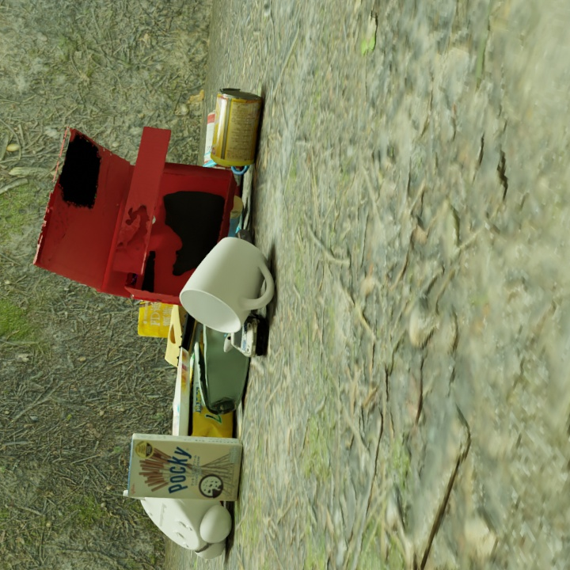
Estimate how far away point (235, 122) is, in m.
1.042
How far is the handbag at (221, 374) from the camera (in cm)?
103.7
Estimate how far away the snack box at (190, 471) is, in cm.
98.5
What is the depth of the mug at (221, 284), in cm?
84.8
